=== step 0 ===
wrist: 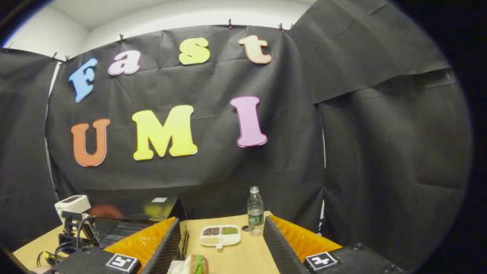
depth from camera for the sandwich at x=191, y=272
Estimated at 9.1in.
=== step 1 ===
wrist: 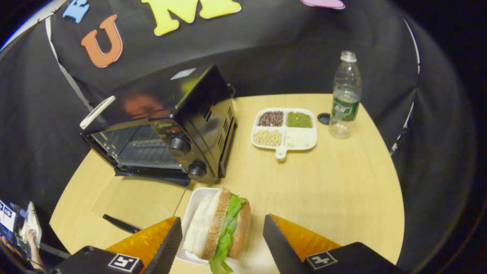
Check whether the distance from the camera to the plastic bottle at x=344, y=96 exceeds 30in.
No.
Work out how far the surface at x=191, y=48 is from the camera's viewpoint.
Roughly 22.0in.
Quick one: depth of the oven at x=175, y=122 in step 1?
I'd say 8.6in.
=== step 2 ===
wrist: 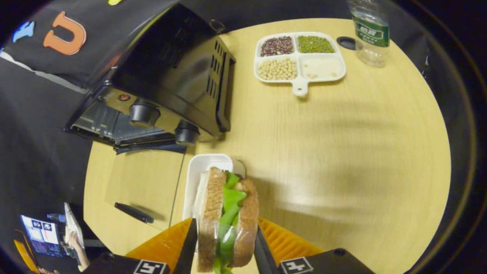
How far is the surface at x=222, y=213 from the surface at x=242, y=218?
0.6in or so.
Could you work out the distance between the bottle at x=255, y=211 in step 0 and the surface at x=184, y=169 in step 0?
About 18.8in apart.
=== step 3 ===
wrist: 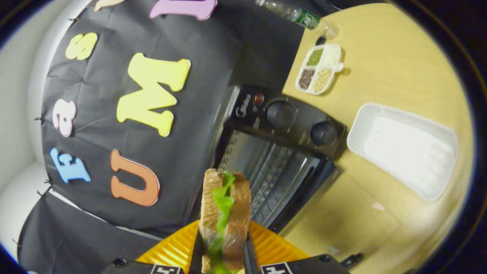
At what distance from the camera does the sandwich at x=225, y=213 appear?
Roughly 4.1in.
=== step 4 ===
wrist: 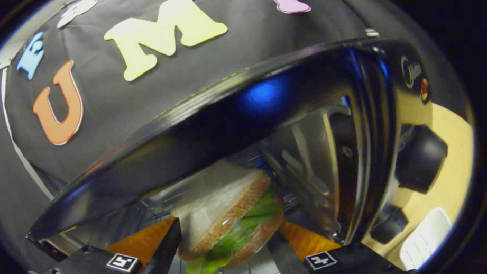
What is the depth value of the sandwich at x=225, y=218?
The depth is 3.9in.
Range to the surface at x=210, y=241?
About 3.7in from the camera.
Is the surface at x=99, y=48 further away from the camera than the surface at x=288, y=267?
Yes.
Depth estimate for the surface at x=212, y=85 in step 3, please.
Around 24.9in.
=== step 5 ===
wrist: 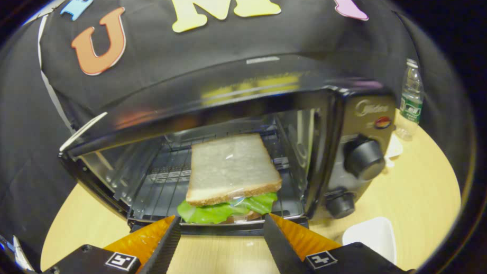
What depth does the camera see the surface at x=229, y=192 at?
8.0in or so.
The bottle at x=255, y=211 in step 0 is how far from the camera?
Approximately 21.2in.
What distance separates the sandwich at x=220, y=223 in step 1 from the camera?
Approximately 6.4in.
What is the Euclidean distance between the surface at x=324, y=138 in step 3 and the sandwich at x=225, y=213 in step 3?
About 6.9in, straight-line.
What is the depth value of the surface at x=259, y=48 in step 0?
Close to 40.6in.
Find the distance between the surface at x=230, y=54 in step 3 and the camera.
Roughly 23.5in.
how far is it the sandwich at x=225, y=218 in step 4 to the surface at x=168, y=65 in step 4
My estimate is 19.6in.
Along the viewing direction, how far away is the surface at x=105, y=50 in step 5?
I'd say 15.9in.
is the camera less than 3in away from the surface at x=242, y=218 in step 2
No.
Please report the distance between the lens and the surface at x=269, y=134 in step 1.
Estimated at 15.6in.
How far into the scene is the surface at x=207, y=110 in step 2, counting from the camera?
Depth: 8.6in.
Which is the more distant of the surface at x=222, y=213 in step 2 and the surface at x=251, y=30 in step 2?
The surface at x=251, y=30 in step 2 is the more distant one.
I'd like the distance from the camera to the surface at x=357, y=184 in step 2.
Its depth is about 6.4in.
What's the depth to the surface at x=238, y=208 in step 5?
Estimated at 7.9in.
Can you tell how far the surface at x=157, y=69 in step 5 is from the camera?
It's about 19.4in away.
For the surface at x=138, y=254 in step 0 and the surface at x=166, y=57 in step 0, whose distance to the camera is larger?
I'd go with the surface at x=166, y=57 in step 0.
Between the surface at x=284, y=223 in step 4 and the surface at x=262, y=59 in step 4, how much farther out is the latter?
It's 14.1in farther away.
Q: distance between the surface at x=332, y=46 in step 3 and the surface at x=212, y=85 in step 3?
It comes to 18.6in.
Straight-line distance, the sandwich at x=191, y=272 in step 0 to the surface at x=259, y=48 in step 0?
~51.7in
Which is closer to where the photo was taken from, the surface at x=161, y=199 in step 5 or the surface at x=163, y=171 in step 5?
It looks like the surface at x=161, y=199 in step 5 is nearer.
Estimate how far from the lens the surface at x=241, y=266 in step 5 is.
Close to 5.9in.
